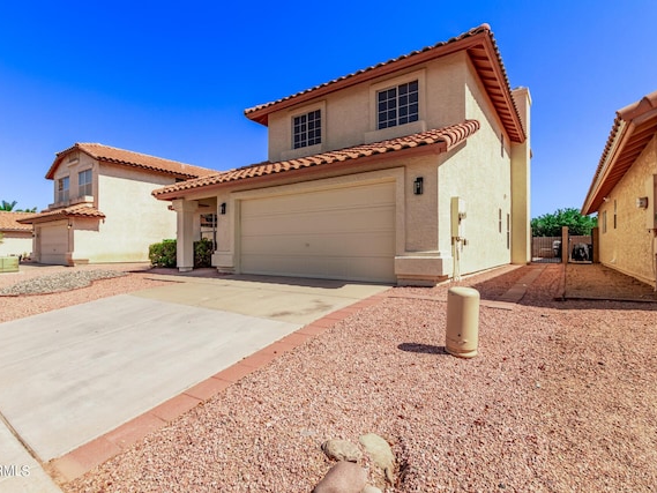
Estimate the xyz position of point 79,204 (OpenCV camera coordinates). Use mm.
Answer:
(-16269, -2717, 20559)

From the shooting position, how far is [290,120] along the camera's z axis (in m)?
12.2

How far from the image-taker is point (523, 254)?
1657 centimetres

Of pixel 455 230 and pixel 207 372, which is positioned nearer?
pixel 207 372

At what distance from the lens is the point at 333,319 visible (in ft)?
17.0

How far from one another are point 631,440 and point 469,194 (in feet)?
27.8

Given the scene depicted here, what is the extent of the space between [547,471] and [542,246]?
27.4 metres

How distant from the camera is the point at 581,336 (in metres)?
4.34

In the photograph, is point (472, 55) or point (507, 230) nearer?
point (472, 55)

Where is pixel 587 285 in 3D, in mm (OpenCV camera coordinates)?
(6726, 1020, 8639)

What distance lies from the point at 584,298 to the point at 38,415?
849 centimetres

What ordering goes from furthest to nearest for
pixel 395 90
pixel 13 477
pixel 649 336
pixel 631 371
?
pixel 395 90 → pixel 649 336 → pixel 631 371 → pixel 13 477

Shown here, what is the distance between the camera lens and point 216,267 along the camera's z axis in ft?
38.8

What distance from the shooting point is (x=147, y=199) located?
2182 centimetres

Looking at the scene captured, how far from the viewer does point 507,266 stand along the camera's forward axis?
15317mm

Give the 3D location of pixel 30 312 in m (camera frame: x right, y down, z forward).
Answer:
(-5.93, 1.31, 6.25)

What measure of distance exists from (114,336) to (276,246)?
19.8ft

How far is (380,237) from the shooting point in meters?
8.57

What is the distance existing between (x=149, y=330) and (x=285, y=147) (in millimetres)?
8970

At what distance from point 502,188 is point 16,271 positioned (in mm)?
22582

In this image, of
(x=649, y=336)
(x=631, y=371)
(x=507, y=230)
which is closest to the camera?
(x=631, y=371)

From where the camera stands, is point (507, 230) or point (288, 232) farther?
point (507, 230)

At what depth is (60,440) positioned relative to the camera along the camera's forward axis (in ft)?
8.01
